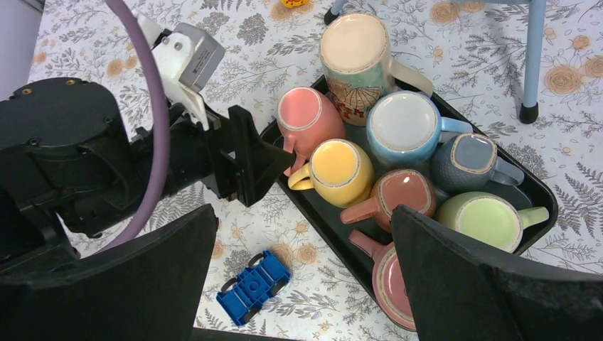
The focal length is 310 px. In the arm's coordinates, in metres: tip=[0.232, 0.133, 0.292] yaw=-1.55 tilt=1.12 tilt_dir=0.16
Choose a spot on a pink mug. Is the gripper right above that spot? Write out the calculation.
Pink mug: at (308, 118)
Where the gripper would land: (359, 230)
Error right in the image ≈ -0.047 m
Error up in the image ≈ 0.128 m
Image right, in the arm's axes = (cos(yaw), sin(yaw)) = (cos(-1.55), sin(-1.55)) = (0.021, -1.000)
Image up, in the arm's axes = (-sin(yaw), cos(yaw)) = (1.000, 0.021)
Move = error right × image right + error up × image up = -0.047 × (0.021, -1.000) + 0.128 × (1.000, 0.021) = (0.127, 0.050) m
Goal = tip + move = (0.232, 0.133) + (0.127, 0.050) = (0.359, 0.183) m
Length of the move = √(0.127² + 0.050²) = 0.136 m
Lined up (within 0.02 m)? 0.136 ≥ 0.02, so no
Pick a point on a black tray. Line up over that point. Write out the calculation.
Black tray: at (530, 195)
Where the gripper would land: (359, 230)
Error right in the image ≈ 0.202 m
Error up in the image ≈ 0.041 m
Image right, in the arm's axes = (cos(yaw), sin(yaw)) = (cos(-1.55), sin(-1.55)) = (0.021, -1.000)
Image up, in the arm's axes = (-sin(yaw), cos(yaw)) = (1.000, 0.021)
Move = error right × image right + error up × image up = 0.202 × (0.021, -1.000) + 0.041 × (1.000, 0.021) = (0.045, -0.201) m
Goal = tip + move = (0.232, 0.133) + (0.045, -0.201) = (0.277, -0.068) m
Length of the move = √(0.045² + (-0.201)²) = 0.206 m
Lined up already (within 0.02 m)? 0.206 ≥ 0.02, so no
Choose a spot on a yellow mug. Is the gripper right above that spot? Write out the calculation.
Yellow mug: at (338, 170)
Where the gripper would land: (359, 230)
Error right in the image ≈ -0.015 m
Error up in the image ≈ 0.064 m
Image right, in the arm's axes = (cos(yaw), sin(yaw)) = (cos(-1.55), sin(-1.55)) = (0.021, -1.000)
Image up, in the arm's axes = (-sin(yaw), cos(yaw)) = (1.000, 0.021)
Move = error right × image right + error up × image up = -0.015 × (0.021, -1.000) + 0.064 × (1.000, 0.021) = (0.064, 0.016) m
Goal = tip + move = (0.232, 0.133) + (0.064, 0.016) = (0.296, 0.149) m
Length of the move = √(0.064² + 0.016²) = 0.066 m
Lined up (within 0.02 m)? 0.066 ≥ 0.02, so no
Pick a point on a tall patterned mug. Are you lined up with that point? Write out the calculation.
Tall patterned mug: at (360, 67)
Where the gripper would land: (359, 230)
Error right in the image ≈ 0.018 m
Error up in the image ≈ 0.164 m
Image right, in the arm's axes = (cos(yaw), sin(yaw)) = (cos(-1.55), sin(-1.55)) = (0.021, -1.000)
Image up, in the arm's axes = (-sin(yaw), cos(yaw)) = (1.000, 0.021)
Move = error right × image right + error up × image up = 0.018 × (0.021, -1.000) + 0.164 × (1.000, 0.021) = (0.164, -0.015) m
Goal = tip + move = (0.232, 0.133) + (0.164, -0.015) = (0.396, 0.118) m
Length of the move = √(0.164² + (-0.015)²) = 0.165 m
Lined up (within 0.02 m)? 0.165 ≥ 0.02, so no
